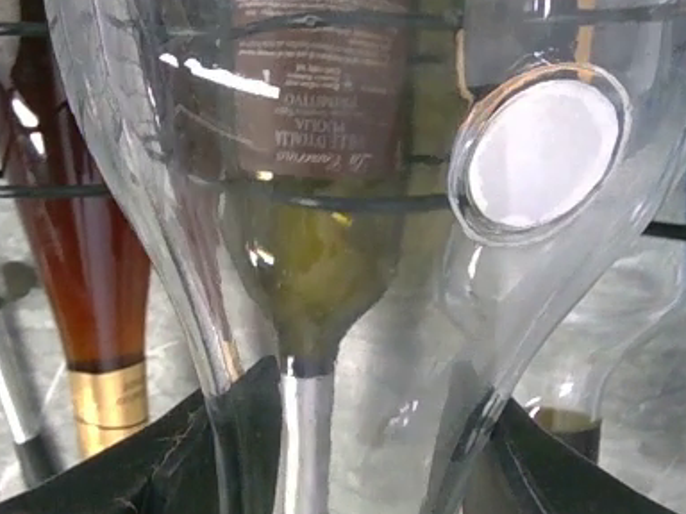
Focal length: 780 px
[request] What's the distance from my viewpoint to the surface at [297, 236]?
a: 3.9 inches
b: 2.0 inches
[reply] a
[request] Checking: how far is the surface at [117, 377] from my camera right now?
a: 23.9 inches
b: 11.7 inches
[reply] b
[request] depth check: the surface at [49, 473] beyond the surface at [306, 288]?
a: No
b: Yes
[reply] b
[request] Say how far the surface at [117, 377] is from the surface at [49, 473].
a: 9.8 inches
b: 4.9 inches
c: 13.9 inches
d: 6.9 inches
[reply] b
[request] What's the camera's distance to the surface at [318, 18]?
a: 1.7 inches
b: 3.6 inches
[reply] b
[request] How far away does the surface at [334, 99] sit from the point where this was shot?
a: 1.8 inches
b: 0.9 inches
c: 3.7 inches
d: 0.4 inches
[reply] c
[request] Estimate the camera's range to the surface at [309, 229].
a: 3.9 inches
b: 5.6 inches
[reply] a
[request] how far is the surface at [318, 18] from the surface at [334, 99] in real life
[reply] 0.4 inches
